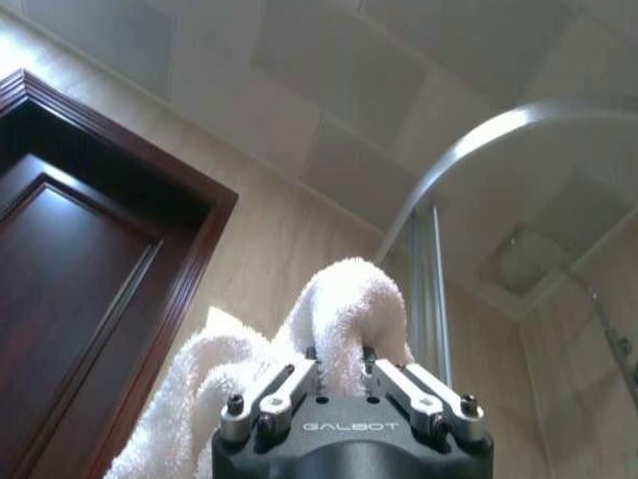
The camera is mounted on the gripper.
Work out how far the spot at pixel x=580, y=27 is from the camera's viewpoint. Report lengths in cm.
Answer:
108.1 centimeters
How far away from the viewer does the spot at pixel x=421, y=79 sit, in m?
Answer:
1.260 meters
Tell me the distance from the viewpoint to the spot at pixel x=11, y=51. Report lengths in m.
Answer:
1.308 meters
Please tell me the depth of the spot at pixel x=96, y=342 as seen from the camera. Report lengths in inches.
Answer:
39.7 inches
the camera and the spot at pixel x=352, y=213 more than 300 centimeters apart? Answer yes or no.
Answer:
no
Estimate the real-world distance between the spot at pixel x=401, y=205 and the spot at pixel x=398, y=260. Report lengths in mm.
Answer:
429 millimeters
